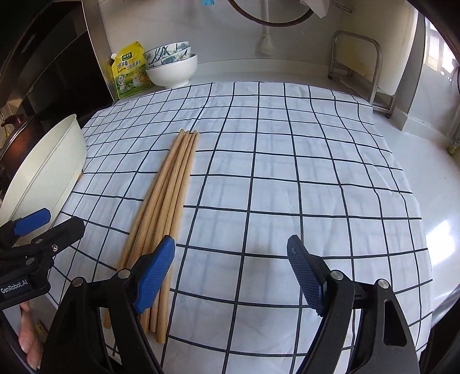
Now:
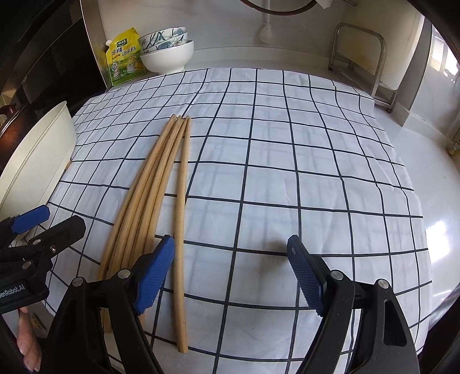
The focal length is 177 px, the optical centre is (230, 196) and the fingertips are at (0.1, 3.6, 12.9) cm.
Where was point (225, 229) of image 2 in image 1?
[234, 236]
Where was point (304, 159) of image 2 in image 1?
[305, 169]
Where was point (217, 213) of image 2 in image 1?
[226, 221]
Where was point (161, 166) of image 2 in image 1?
[173, 178]
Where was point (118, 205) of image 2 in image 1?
[133, 216]
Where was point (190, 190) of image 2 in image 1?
[201, 201]
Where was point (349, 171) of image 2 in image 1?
[348, 179]
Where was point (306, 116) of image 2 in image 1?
[306, 128]
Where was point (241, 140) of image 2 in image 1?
[246, 154]
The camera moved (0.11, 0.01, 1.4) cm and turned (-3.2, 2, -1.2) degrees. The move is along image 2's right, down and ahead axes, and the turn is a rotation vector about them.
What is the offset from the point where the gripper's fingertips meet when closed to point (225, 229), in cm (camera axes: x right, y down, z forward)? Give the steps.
In image 1: (234, 236)
Lens distortion: small
With the camera's turn undone = (234, 236) rotated by (3.2, -2, 1.2) degrees = (227, 226)
Parallax in y = 226 - 229 = -3 px, too small to triangulate
Estimated depth ≈ 12.9 cm
Right of the camera = (x - centre x) * depth / focal length = (225 - 230) * 12.9 / 177 = -0.4 cm
Down from the camera = (y - centre y) * depth / focal length = (229 - 196) * 12.9 / 177 = 2.4 cm
Offset = (right, down, depth) - fingertips = (-0.4, 2.4, 12.9) - (0.1, 3.6, 12.9) = (-0.5, -1.2, 0.0) cm
Between the fingers? maybe
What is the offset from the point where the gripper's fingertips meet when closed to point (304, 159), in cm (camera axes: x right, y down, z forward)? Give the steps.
In image 1: (305, 169)
Lens distortion: small
With the camera's turn undone = (305, 169) rotated by (3.2, -2, 1.2) degrees = (299, 161)
Parallax in x = 299 - 304 = -5 px, too small to triangulate
Estimated depth ≈ 16.2 cm
Right of the camera ≈ 7.2 cm
Down from the camera ≈ -3.7 cm
Offset = (right, down, depth) - fingertips = (7.2, -3.7, 16.2) - (0.1, 3.6, 12.9) = (7.1, -7.3, 3.3) cm
Between the fingers? no
